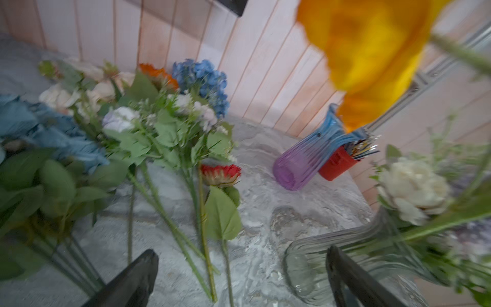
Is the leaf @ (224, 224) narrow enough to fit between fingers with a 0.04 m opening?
Nope.
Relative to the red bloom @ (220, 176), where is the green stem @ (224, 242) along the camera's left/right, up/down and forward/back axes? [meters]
Right: 0.009 m, down: 0.107 m and back: 0.025 m.
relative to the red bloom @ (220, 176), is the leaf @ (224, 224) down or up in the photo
Down.
